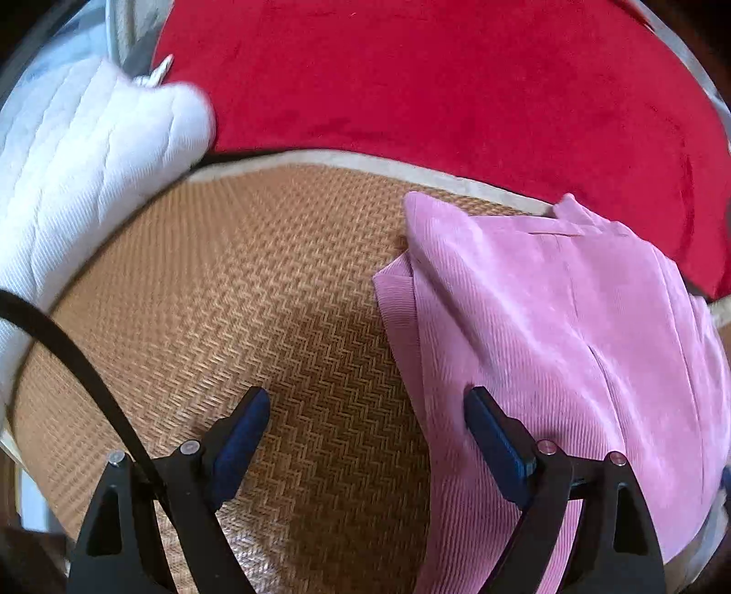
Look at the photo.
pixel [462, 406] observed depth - 10.7cm
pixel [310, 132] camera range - 28.9cm
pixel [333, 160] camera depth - 27.9cm
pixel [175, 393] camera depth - 12.7cm
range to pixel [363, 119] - 27.7cm
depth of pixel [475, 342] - 11.9cm
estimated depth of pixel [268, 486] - 10.8cm
